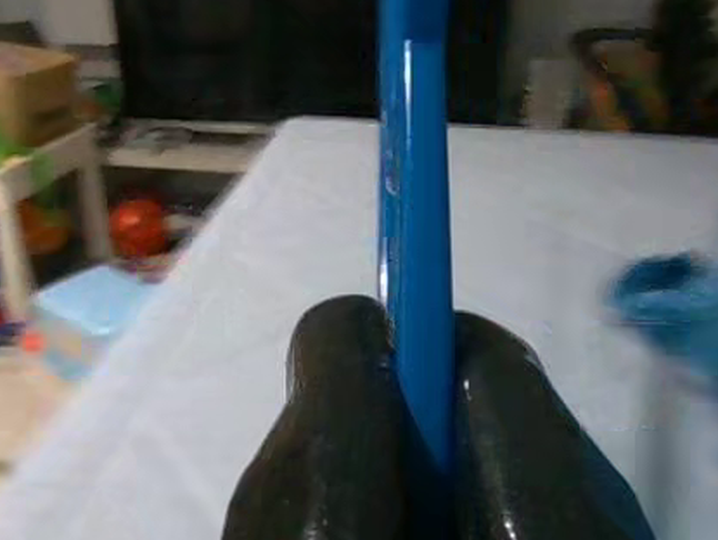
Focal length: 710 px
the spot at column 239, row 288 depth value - 41.3 centimetres
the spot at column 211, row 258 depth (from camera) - 44.7 centimetres
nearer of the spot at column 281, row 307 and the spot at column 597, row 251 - the spot at column 281, row 307
